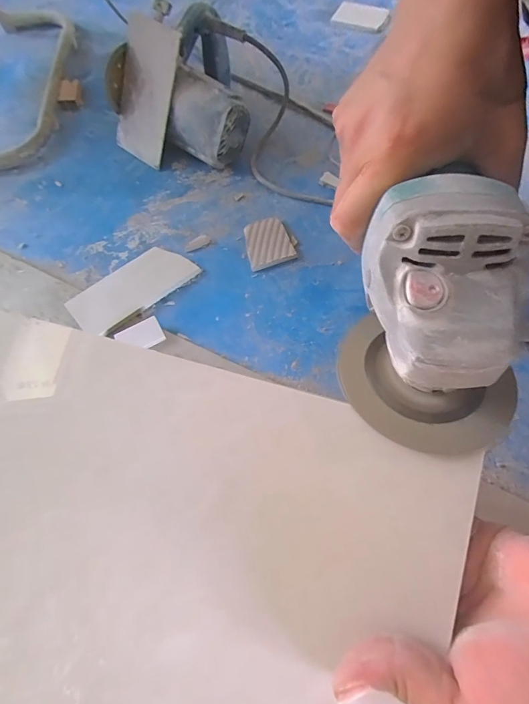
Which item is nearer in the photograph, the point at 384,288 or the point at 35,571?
the point at 384,288

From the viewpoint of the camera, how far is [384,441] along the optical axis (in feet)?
0.668

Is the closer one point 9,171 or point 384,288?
point 384,288

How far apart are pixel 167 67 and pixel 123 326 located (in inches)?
14.13

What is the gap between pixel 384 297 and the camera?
185mm

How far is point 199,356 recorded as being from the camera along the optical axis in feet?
1.488

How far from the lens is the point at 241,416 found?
222mm

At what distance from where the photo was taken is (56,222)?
55.1 centimetres

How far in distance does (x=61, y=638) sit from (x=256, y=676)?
0.110m

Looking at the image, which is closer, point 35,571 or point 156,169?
point 35,571

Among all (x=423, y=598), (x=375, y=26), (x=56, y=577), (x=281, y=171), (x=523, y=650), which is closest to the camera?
(x=523, y=650)

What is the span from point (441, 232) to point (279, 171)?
1.502ft

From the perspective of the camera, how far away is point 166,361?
239 mm

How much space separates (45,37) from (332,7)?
54.6 centimetres

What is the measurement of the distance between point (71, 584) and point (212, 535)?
86mm

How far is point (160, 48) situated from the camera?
501 mm

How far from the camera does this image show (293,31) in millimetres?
722

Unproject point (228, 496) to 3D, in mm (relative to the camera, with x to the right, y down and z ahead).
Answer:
(-20, 81, 215)

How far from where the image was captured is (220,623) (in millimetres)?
197

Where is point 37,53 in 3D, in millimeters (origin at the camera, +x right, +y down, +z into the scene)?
(-413, -542, 697)

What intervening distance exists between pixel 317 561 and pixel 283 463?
0.169 ft

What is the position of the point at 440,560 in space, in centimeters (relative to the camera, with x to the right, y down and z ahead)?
(8.6, 10.2, 18.7)

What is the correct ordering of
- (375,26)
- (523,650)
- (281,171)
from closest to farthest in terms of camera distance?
(523,650) < (281,171) < (375,26)
